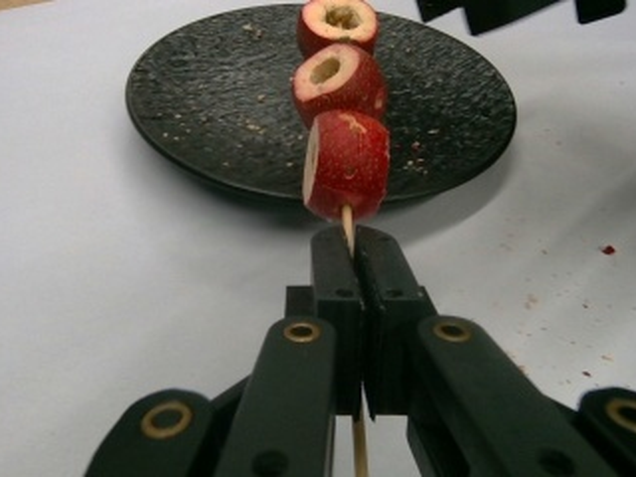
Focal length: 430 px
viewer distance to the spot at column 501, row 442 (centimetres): 4.8
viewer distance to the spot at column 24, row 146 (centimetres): 21.6
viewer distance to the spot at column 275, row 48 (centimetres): 28.2
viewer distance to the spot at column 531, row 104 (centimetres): 28.0
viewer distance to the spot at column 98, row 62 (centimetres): 27.9
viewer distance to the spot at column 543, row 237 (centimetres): 19.8
